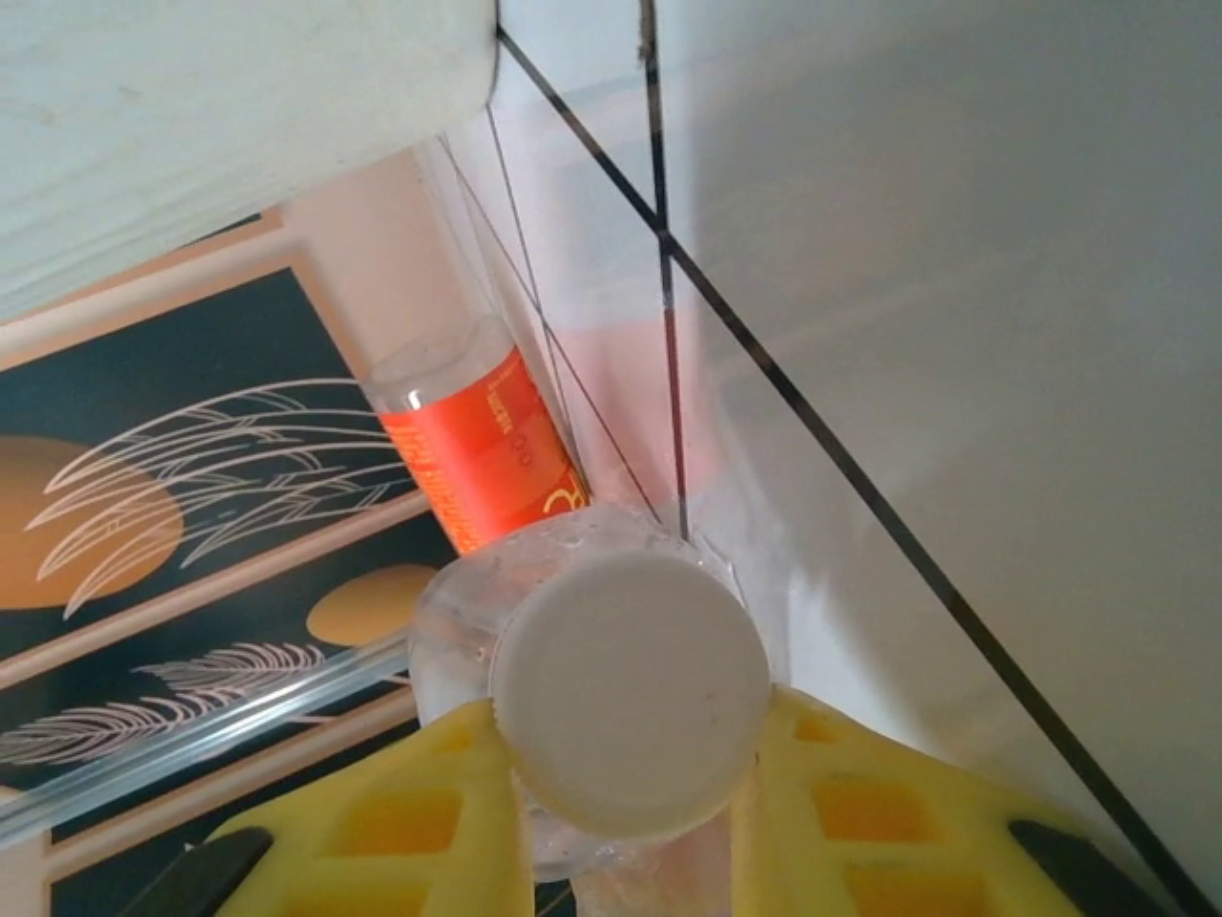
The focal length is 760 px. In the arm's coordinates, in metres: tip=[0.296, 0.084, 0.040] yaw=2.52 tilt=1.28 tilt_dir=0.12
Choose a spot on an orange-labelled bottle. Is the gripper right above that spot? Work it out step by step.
Orange-labelled bottle: at (455, 400)
Going straight down, the gripper lands at: (852, 643)
Error right in the picture ≈ -0.128 m
Error up in the picture ≈ -0.125 m, ignoring height (the point only appears above the landing spot because of the viewpoint)
Picture right, in the arm's axes = (cos(yaw), sin(yaw)) = (cos(2.52), sin(2.52)) = (-0.813, 0.582)
Picture up, in the arm's axes = (-sin(yaw), cos(yaw)) = (-0.582, -0.813)
Move = error right × picture right + error up × picture up = -0.128 × (-0.813, 0.582) + (-0.125) × (-0.582, -0.813) = (0.177, 0.027) m
Target = tip + move = (0.296, 0.084) + (0.177, 0.027) = (0.473, 0.111) m
Distance to move = √(0.177² + 0.027²) = 0.179 m
Lined up (within 0.02 m)? 0.179 ≥ 0.02, so no
